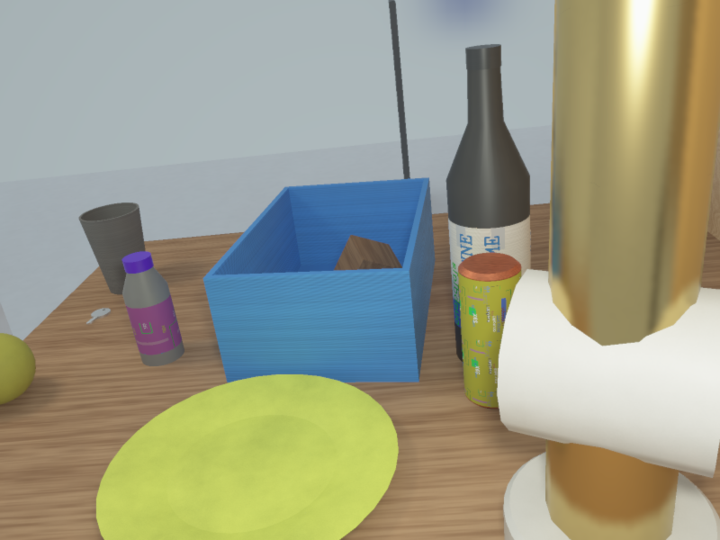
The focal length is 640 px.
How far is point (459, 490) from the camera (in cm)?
48.6
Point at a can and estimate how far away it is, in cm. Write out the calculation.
Pixel: (484, 320)
Endpoints: (490, 253), (490, 408)
Size in the image = 408 - 253 = 155 px
Actual size ≈ 13.8 cm
Distance from the camera = focal length * actual size / size in the image = 640 * 13.8 / 155 = 57.0 cm
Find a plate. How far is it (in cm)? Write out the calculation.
Pixel: (252, 464)
Endpoints: (114, 457), (397, 457)
Size in the image = 397 - 114 = 283 px
Actual size ≈ 24.4 cm
Distance from the camera = focal length * actual size / size in the image = 640 * 24.4 / 283 = 55.2 cm
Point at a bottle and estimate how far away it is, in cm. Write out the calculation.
Pixel: (151, 311)
Endpoints: (134, 253), (166, 364)
Size in the image = sqrt((166 - 134)^2 + (364 - 253)^2) = 116 px
Actual size ≈ 12.9 cm
Distance from the camera = focal length * actual size / size in the image = 640 * 12.9 / 116 = 71.2 cm
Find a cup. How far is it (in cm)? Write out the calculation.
Pixel: (113, 238)
Endpoints: (96, 256), (143, 235)
Size in the image = sqrt((143 - 96)^2 + (256 - 235)^2) = 51 px
Actual size ≈ 6.8 cm
Distance from the camera = focal length * actual size / size in the image = 640 * 6.8 / 51 = 85.3 cm
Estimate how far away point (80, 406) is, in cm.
65.3
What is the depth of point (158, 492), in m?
0.513
